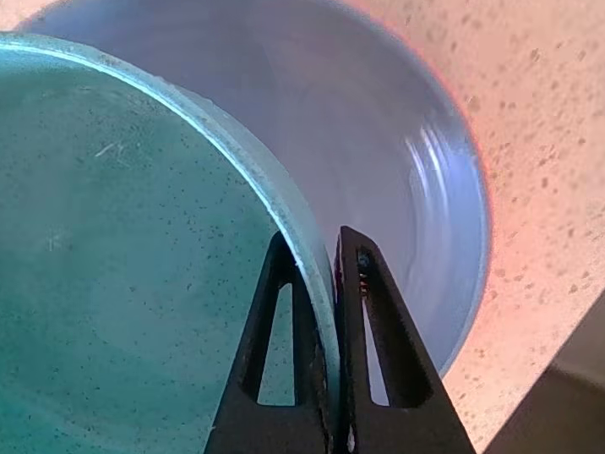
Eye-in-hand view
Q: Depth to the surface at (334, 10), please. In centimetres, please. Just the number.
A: 19.9
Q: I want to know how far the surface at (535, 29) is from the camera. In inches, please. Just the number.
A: 8.8
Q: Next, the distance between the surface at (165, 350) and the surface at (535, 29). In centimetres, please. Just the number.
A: 18.4
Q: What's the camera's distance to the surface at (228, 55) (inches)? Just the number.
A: 8.0
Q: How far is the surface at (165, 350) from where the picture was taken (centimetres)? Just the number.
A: 18.1
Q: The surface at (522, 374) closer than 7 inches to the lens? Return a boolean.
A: False
